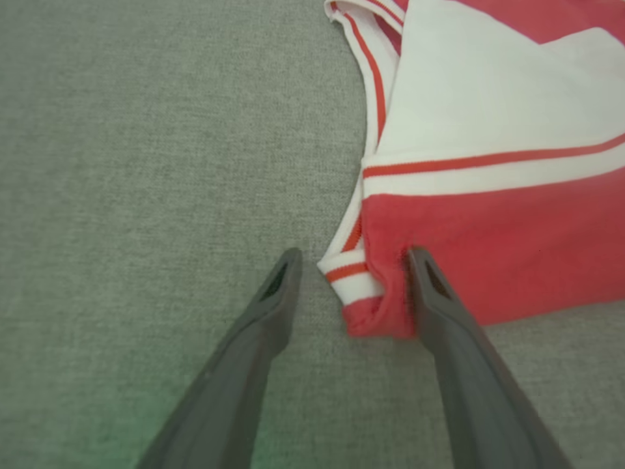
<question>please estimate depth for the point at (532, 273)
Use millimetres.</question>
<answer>104</answer>
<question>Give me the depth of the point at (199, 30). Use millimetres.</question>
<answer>146</answer>
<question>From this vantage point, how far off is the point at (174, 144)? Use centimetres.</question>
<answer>12</answer>
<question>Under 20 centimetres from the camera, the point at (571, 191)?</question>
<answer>yes</answer>
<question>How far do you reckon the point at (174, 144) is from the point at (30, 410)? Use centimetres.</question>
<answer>9</answer>
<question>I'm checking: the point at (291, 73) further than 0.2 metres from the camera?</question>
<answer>no</answer>
